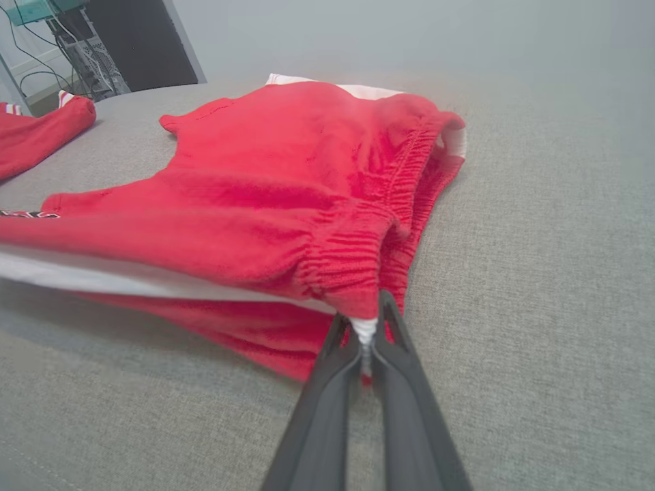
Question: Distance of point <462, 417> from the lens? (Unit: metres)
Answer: 0.123

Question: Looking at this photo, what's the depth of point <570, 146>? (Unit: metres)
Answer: 0.214

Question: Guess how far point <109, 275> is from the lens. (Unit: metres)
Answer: 0.140

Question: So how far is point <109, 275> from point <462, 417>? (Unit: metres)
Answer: 0.147

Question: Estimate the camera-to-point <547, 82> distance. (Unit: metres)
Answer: 0.297

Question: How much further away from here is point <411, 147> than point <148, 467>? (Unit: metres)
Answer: 0.039

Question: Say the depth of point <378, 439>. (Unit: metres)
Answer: 0.123

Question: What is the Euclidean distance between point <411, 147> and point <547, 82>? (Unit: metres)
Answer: 0.227

